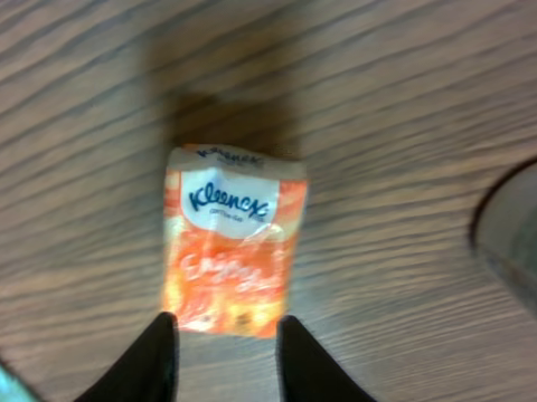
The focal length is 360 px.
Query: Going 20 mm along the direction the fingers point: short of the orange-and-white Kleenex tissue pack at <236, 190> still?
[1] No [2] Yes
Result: 2
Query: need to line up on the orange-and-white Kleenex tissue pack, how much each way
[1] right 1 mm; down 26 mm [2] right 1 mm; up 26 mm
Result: 2
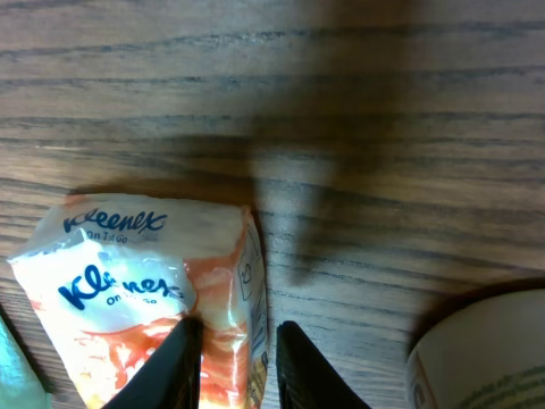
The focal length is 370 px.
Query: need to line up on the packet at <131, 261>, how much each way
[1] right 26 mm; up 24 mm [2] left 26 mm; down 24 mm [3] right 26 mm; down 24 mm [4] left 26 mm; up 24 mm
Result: 4
